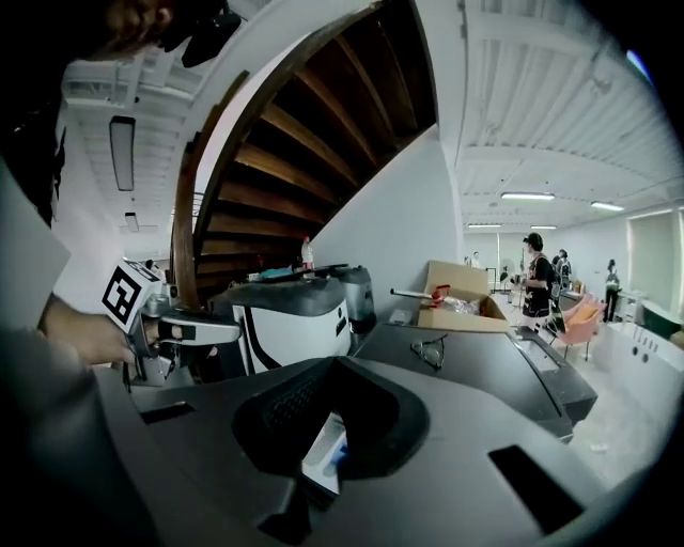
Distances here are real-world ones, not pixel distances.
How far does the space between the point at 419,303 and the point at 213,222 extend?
6.574 ft

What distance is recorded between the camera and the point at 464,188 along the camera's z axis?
2.717m

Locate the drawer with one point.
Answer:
[324,450]

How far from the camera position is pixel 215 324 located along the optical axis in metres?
0.158

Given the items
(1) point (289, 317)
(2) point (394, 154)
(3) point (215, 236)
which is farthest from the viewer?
(2) point (394, 154)

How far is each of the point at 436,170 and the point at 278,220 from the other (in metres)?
1.683

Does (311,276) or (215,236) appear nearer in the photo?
(311,276)

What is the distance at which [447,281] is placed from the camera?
4.232 ft

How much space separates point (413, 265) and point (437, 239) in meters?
0.354

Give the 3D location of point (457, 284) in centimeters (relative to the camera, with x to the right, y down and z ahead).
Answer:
(106.2, 7.3, 123.7)

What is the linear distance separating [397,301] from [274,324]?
1.402 metres

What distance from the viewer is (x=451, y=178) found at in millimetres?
1257

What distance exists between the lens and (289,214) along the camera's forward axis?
138.6 centimetres

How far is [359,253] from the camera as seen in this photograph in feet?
5.793

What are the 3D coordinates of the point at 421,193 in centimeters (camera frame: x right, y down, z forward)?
(83.0, -82.5, 139.7)

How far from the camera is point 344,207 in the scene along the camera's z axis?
5.737ft

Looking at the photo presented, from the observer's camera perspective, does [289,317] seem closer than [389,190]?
Yes

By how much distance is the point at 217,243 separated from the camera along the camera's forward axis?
1.235 m
